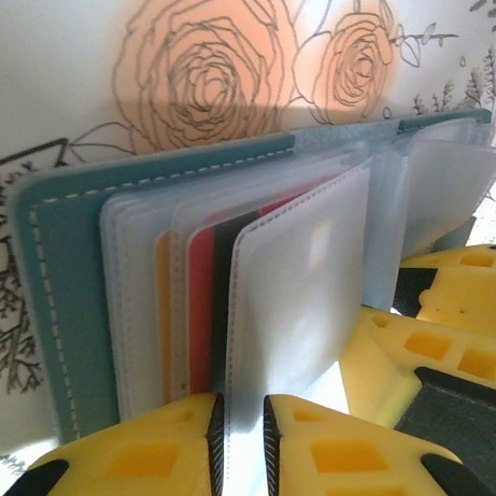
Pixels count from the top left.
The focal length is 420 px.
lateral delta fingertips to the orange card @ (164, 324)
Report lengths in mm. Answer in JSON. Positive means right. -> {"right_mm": -16}
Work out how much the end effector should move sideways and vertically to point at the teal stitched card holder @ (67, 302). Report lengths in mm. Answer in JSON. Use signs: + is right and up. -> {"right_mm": -31, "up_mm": 33}
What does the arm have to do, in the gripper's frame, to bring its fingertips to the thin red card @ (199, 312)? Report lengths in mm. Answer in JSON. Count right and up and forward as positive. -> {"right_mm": -9, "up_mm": 27, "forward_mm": -1}
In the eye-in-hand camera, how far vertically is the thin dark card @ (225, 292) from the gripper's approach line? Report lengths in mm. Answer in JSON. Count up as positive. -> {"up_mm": 29}
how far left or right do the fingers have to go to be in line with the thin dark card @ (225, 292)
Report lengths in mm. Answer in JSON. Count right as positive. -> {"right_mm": -4}
